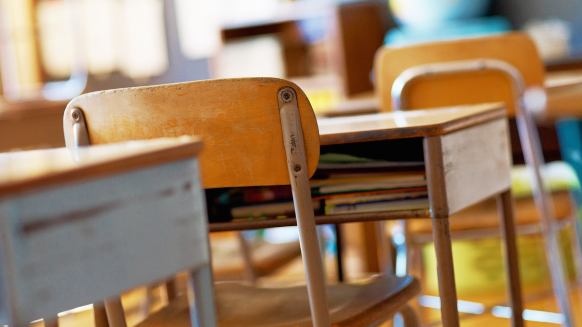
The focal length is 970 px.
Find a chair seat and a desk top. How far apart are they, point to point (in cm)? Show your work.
Chair seat: pixel (295, 303), depth ~ 154.0 cm
Desk top: pixel (404, 124), depth ~ 147.7 cm
Difference across the image ~ 32.8 cm
Depth difference = 154.0 - 147.7 = 6.3 cm
Distance = sqrt(difference across the image**2 + depth difference**2) = sqrt(32.8**2 + 6.3**2) = 33.4 cm
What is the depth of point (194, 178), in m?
1.157
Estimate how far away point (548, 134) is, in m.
2.298
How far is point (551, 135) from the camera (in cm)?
229.8
